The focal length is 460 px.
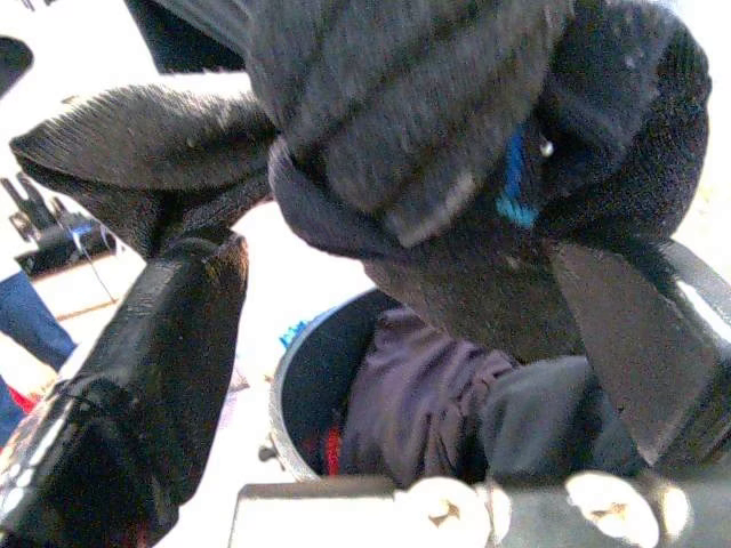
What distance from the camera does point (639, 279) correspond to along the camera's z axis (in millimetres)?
70

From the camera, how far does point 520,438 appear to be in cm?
23.3

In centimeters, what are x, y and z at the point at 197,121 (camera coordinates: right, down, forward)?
(-3.2, -2.8, 8.6)

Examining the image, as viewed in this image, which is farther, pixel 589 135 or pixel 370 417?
pixel 370 417

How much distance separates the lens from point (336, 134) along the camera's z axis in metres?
0.07

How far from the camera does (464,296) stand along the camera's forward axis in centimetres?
11.8

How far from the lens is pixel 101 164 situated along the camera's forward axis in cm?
8.6

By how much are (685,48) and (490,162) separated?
1.57 inches

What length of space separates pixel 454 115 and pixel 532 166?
0.02 m

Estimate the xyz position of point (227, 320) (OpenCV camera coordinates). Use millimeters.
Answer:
(-25, 9, 83)

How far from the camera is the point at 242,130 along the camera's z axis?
0.292ft

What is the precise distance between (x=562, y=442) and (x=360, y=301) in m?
0.25

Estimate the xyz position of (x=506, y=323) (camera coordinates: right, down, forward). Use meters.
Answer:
(0.038, 0.015, 0.124)

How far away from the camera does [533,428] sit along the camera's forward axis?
233mm

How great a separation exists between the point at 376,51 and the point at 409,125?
11 mm

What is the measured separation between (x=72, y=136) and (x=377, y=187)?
5.8 centimetres

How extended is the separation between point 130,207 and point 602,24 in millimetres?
91

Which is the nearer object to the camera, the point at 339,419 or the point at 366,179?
the point at 366,179

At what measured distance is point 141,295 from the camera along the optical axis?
6.6 cm

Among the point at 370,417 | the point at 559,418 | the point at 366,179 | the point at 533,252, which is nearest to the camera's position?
the point at 366,179

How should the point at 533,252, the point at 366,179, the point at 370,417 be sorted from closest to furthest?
1. the point at 366,179
2. the point at 533,252
3. the point at 370,417

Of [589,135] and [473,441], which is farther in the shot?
[473,441]

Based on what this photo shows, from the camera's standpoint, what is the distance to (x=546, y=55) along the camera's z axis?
6.1 cm
